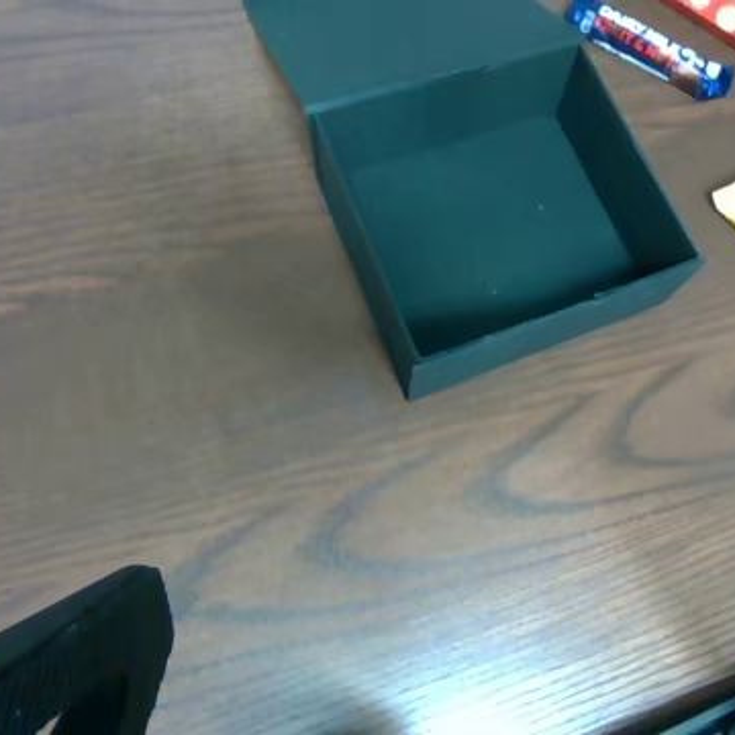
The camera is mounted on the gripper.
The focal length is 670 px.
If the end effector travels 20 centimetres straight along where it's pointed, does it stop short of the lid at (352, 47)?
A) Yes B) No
A

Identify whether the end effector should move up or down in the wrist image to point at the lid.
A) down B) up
B

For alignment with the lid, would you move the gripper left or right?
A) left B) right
A

